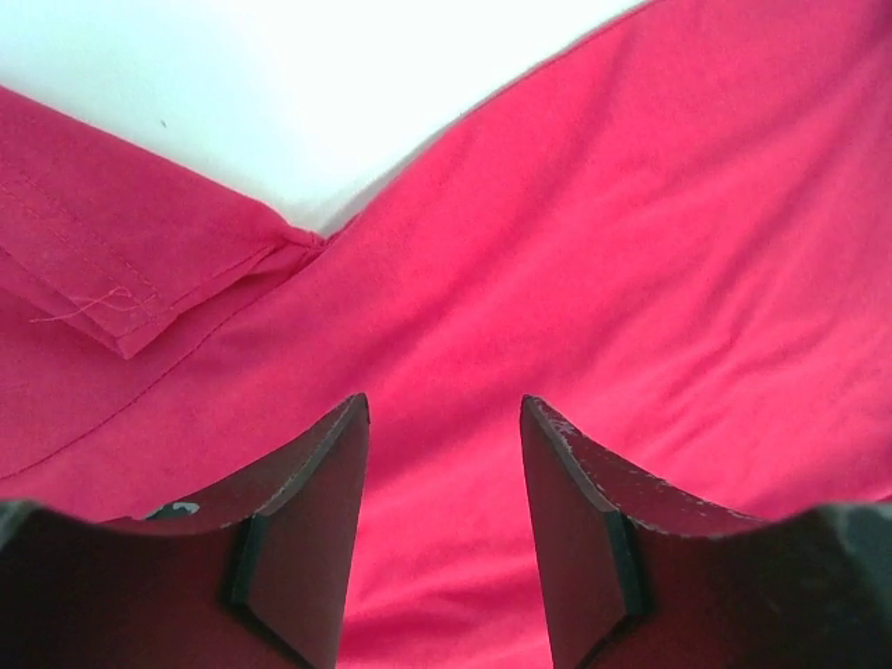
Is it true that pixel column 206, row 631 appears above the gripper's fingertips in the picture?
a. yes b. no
b. no

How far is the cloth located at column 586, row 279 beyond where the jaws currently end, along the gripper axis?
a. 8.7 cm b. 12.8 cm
a. 8.7 cm

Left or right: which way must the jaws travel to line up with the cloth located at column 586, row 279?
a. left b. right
b. right

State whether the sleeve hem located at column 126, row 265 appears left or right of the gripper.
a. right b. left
b. left

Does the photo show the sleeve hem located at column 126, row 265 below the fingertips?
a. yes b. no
b. no

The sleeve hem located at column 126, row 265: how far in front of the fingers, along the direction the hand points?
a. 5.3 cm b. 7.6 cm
a. 5.3 cm

